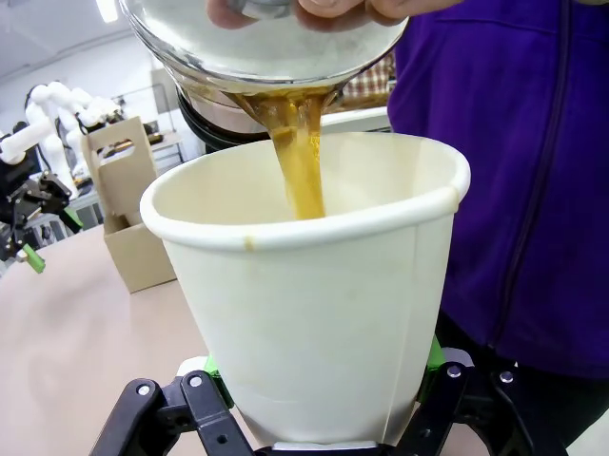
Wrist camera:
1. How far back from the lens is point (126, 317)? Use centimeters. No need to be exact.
39 centimeters
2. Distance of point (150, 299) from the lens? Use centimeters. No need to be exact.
42 centimeters
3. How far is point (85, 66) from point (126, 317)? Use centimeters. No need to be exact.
654 centimeters
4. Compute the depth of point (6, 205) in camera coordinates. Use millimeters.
323 millimeters
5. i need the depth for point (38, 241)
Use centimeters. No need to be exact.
172 centimeters
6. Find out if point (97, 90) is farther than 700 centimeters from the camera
no
